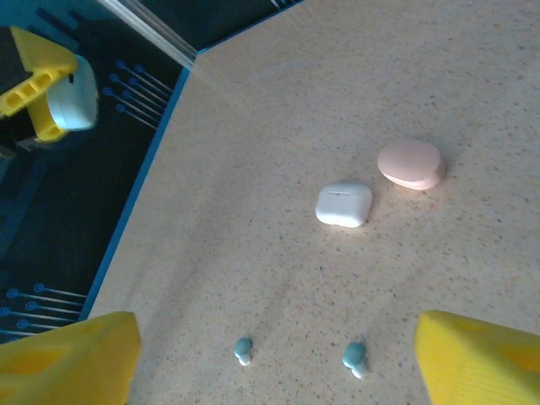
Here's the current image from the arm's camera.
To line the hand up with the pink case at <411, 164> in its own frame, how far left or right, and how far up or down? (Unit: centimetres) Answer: Right 12.1 cm / down 2.3 cm
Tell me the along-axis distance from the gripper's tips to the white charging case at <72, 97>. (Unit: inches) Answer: Around 7.4 in
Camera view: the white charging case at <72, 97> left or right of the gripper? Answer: Left
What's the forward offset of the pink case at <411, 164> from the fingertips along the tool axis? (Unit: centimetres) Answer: Around 20.9 cm
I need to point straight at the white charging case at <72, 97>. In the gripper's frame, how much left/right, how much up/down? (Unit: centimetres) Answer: Left 15.2 cm / up 3.7 cm
